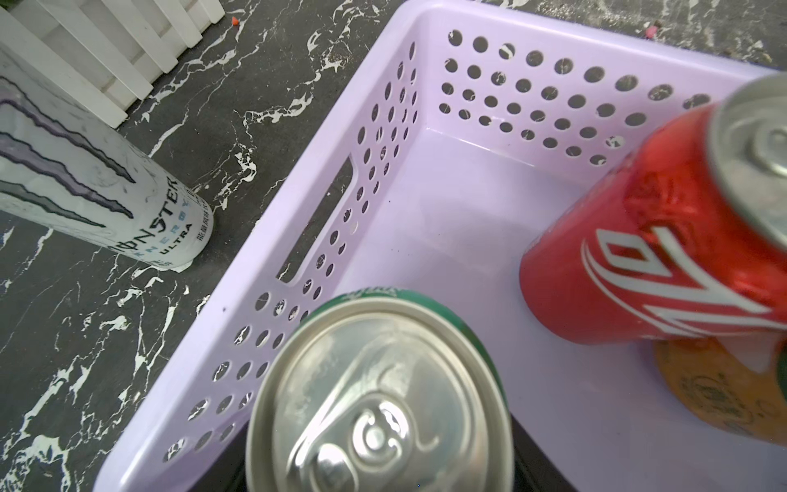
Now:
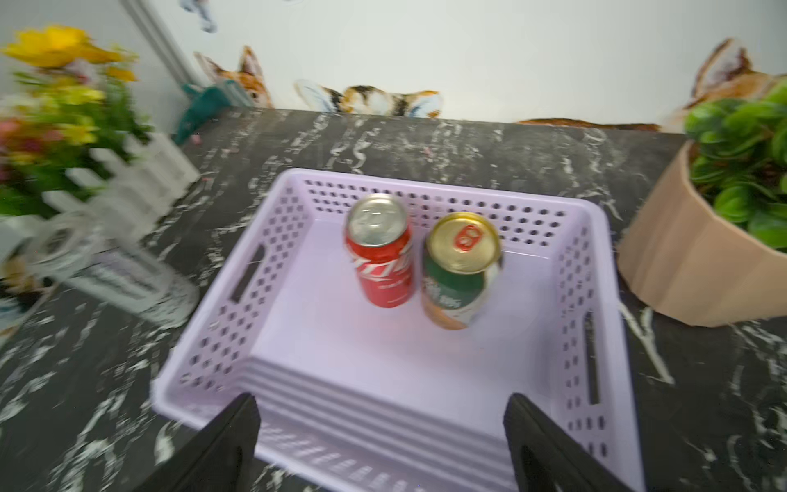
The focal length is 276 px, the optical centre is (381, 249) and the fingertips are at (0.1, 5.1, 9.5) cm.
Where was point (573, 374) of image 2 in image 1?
out of view
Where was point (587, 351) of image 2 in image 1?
out of view
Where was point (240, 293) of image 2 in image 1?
[297, 261]
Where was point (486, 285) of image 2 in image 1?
out of view
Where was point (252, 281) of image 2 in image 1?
[321, 235]
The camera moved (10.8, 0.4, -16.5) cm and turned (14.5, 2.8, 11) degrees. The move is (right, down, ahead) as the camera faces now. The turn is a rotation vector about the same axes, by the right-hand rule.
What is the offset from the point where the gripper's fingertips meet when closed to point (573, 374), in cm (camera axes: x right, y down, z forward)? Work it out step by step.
Match in image 1: out of view, so can't triangulate
Estimated depth ≈ 23.1 cm
Right of the camera ≈ 16.1 cm
Down from the camera ≈ 9.7 cm
From the fingertips = (right, down, depth) - fingertips = (16.1, 9.7, 23.1) - (0.1, 5.1, 9.5) = (16.0, 4.6, 13.6) cm
Would closing now pinch that exact spot? no
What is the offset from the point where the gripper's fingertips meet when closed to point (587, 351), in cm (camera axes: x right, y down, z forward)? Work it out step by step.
Match in image 1: out of view, so can't triangulate
Estimated depth ≈ 22.2 cm
Right of the camera ≈ 16.6 cm
Down from the camera ≈ 7.6 cm
From the fingertips = (right, down, depth) - fingertips = (16.6, 7.6, 22.2) - (0.1, 5.1, 9.5) = (16.5, 2.5, 12.7) cm
Would closing now pinch that exact spot? no
